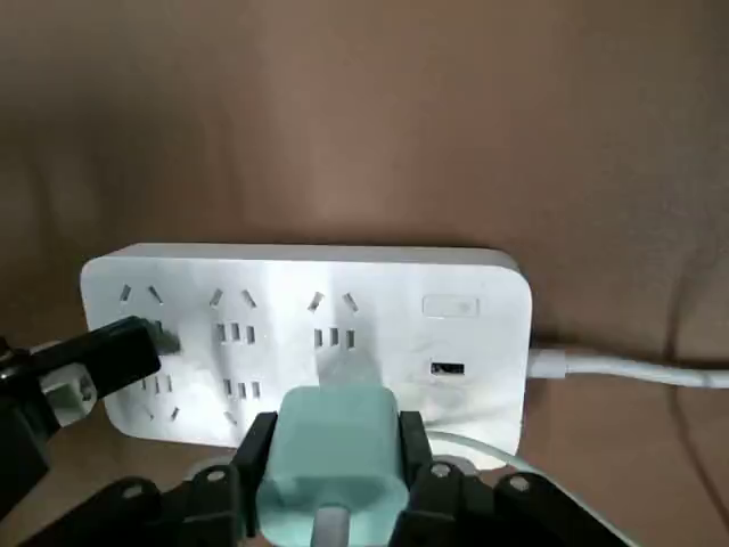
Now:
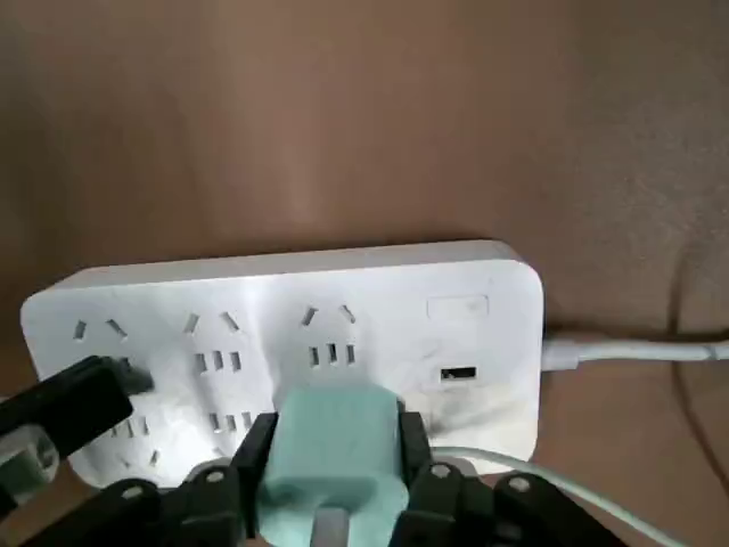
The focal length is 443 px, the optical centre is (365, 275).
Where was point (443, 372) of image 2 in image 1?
[434, 365]
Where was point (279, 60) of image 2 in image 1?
[314, 74]
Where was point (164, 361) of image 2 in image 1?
[191, 328]
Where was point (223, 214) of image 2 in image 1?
[255, 205]
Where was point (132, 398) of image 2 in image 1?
[161, 356]
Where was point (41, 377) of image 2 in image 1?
[90, 328]
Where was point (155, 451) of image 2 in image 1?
[176, 408]
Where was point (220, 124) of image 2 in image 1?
[258, 127]
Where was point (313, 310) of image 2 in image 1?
[321, 296]
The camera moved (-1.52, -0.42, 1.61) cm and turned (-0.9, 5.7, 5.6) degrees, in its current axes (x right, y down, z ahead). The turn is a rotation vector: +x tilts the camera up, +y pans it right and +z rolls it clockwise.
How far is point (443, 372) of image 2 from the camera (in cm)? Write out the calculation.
Same point in image 1: (434, 365)
Lens distortion: small
With the camera's turn undone = (434, 365) rotated by (0.9, -5.7, -5.6) degrees = (397, 352)
Parallax in x = 397 − 443 = -46 px
Pixels from centre = 397 − 365 = 32 px
Depth = (focal length × move right − pixels from centre × move ahead) ÷ parallax = (443 × (-1.52) − 32 × 1.61) ÷ (-46) = (-673.36 − 51.52) ÷ (-46) = -724.88 ÷ (-46) = 15.8 cm
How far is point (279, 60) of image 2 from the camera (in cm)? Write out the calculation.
Same point in image 1: (314, 74)
Lens distortion: small
With the camera's turn undone = (314, 74) rotated by (0.9, -5.7, -5.6) degrees = (248, 70)
Parallax in x = 248 − 279 = -31 px
Pixels from centre = 248 − 365 = -117 px
Depth = (focal length × move right − pixels from centre × move ahead) ÷ parallax = (443 × (-1.52) − (-117) × 1.61) ÷ (-31) = (-673.36 − (-188.37)) ÷ (-31) = -484.99 ÷ (-31) = 15.6 cm
